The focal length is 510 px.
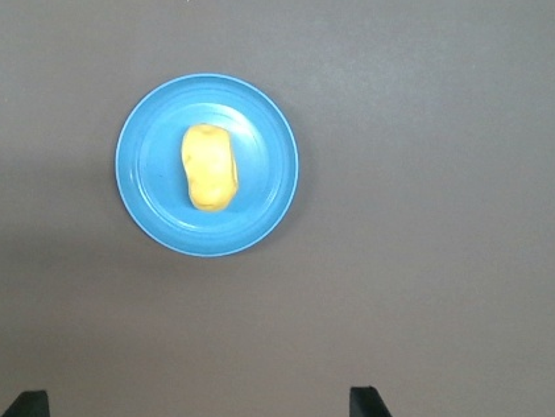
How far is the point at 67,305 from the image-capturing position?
0.579 metres

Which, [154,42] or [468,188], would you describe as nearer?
[154,42]

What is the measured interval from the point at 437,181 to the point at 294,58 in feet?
0.675

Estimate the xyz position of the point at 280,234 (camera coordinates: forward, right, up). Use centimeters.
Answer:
(57.8, 0.2, -2.9)

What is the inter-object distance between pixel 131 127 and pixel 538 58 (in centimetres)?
43.8

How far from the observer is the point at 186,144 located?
0.512 m

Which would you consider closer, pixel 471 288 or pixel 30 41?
pixel 30 41

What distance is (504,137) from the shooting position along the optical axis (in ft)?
1.883

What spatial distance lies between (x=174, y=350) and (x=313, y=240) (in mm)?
208

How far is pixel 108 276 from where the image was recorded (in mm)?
576

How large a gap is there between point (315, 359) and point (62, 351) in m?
0.302

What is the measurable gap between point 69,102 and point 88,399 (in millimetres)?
353

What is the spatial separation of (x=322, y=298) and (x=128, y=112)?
302 mm

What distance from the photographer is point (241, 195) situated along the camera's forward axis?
0.561 metres

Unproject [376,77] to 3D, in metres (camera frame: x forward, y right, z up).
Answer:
(0.556, 0.104, 0.140)

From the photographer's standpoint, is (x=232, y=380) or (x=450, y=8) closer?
(x=450, y=8)

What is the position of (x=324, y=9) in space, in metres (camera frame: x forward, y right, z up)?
(0.541, 0.049, 0.208)

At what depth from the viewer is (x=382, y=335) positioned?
0.605 meters

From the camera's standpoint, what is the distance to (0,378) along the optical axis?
23.21 inches

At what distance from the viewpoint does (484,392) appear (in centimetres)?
62.3

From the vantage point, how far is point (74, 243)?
0.568 m
